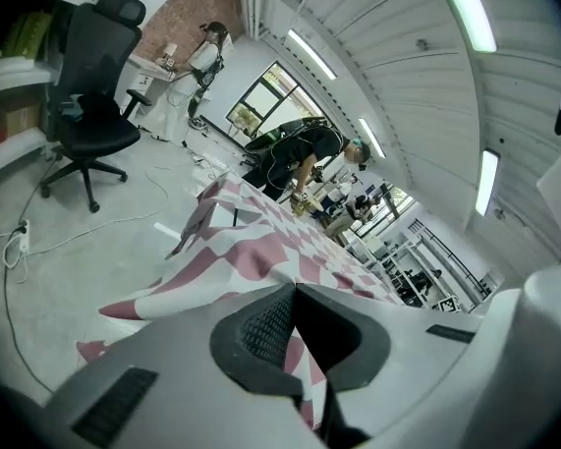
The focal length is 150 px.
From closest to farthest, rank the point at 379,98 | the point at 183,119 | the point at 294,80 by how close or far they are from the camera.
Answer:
the point at 379,98, the point at 183,119, the point at 294,80

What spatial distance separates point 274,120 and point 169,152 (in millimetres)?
4080

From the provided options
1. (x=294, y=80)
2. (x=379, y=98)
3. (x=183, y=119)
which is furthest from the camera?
(x=294, y=80)

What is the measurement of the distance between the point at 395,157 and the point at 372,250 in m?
2.77

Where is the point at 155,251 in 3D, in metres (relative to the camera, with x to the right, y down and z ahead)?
(-0.935, 0.210, 0.962)

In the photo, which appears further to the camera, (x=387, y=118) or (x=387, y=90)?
(x=387, y=118)

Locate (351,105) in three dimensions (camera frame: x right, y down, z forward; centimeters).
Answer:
(203.3, -349.4, 335.6)

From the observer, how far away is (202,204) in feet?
1.22

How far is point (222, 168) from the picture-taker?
2712 mm

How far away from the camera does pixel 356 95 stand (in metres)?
2.77

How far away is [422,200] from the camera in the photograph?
3495 millimetres

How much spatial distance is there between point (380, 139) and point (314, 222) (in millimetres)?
3306

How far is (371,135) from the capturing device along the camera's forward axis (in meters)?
3.08

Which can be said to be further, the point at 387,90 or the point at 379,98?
the point at 379,98

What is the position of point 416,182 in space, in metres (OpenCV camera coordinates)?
(4.233, -1.275, 3.533)

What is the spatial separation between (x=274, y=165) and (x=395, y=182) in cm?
529.1

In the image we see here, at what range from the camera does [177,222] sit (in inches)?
49.92

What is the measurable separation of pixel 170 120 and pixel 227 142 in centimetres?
207.4

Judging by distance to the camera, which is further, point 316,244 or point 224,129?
point 224,129

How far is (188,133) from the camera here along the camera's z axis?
8.644ft

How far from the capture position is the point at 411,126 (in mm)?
2050

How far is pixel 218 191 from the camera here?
1.445 feet

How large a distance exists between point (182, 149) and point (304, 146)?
79.75 inches
